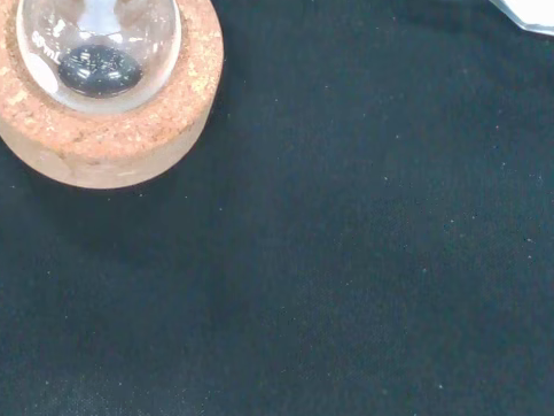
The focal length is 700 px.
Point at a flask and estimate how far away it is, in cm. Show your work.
Location: (99, 53)
Endpoints: (16, 26), (180, 26)
Apparent span = 180 - 16 = 164 px
True span ≈ 5.0 cm
Depth = focal length · true span / apparent span = 700 · 5.0 / 164 = 21.3 cm
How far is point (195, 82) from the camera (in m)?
0.221
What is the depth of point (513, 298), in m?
0.238
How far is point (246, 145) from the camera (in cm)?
24.3
